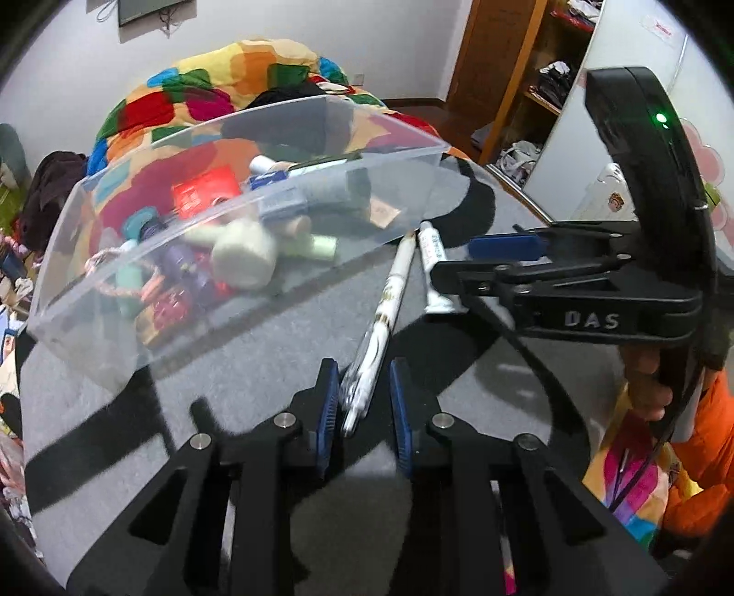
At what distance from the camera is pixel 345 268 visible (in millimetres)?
182

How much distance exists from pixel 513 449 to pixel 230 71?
90.1 centimetres

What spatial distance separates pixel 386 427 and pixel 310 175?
0.400 feet

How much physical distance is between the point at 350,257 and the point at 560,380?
161 mm

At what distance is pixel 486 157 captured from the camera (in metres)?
1.296

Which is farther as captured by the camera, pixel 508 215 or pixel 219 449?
pixel 508 215

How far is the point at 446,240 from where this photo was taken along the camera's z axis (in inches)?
8.36

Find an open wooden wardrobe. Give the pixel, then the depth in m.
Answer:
[527,82], 0.890 m

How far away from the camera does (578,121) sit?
77.4 cm

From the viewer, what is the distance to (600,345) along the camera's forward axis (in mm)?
163

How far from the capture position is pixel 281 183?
0.368ft

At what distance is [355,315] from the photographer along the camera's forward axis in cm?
16.1

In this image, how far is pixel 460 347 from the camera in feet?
0.503

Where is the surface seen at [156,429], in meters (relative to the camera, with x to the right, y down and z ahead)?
(-0.112, 0.071, 0.105)

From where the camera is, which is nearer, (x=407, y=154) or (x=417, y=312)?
(x=407, y=154)

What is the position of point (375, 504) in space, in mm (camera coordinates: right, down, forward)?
(4, 92, 100)

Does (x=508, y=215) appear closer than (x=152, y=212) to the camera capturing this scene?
No
